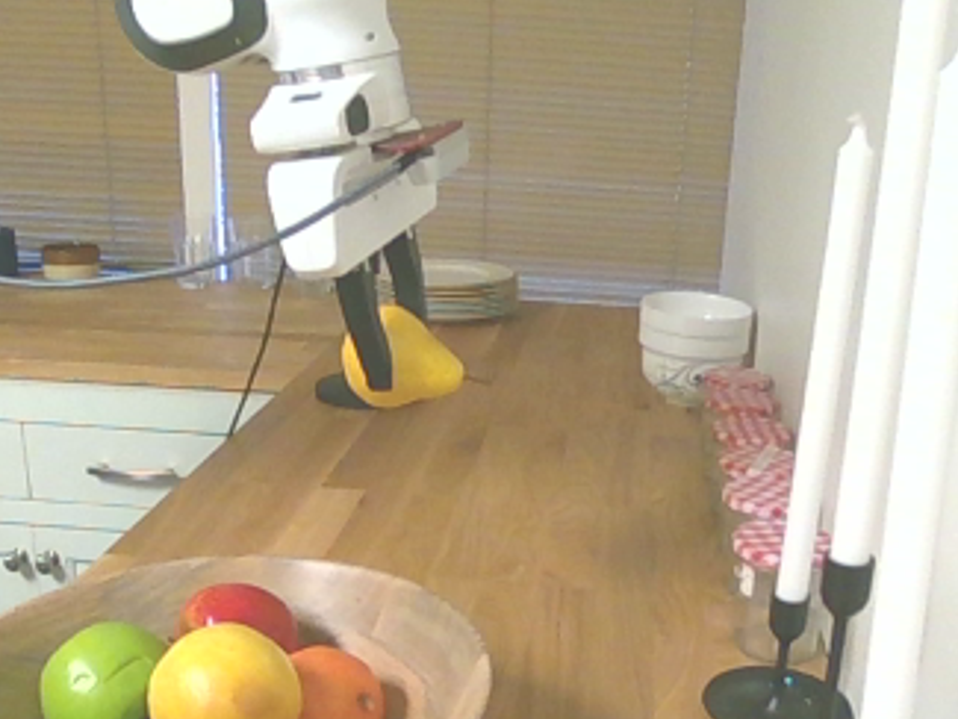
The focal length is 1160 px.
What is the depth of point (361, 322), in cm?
79.3
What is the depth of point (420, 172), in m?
0.854
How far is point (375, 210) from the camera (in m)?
0.779
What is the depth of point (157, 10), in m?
0.725
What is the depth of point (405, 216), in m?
0.825
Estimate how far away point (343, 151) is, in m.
0.717
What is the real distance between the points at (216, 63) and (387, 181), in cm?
13.3
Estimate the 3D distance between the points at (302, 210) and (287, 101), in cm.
7.5
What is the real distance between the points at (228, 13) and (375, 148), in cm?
12.1
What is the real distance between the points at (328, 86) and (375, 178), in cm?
7.5
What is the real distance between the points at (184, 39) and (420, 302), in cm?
24.3
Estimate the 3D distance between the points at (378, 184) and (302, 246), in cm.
9.3
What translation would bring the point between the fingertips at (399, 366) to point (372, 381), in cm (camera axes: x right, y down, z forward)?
-1.5, 1.2, -3.2
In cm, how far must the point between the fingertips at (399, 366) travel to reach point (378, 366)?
4.2
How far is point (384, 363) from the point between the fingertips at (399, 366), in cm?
4.3
